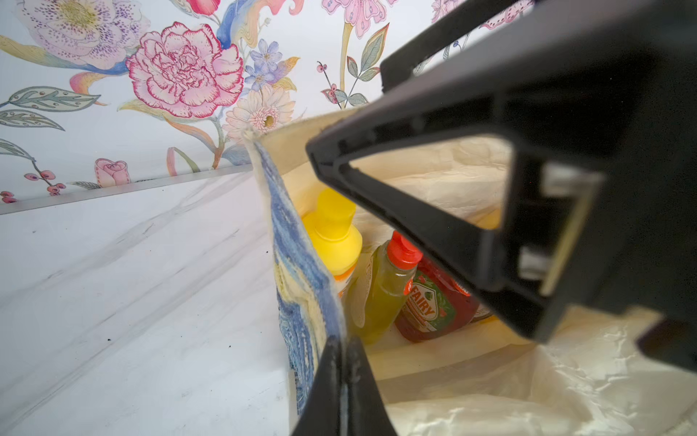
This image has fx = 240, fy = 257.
left or right to line up w/ the bottle at (378, 291)? Right
How far ahead along the tool axis is the bottle at (378, 291) from the TCP? No need to be exact. Approx. 114 millimeters
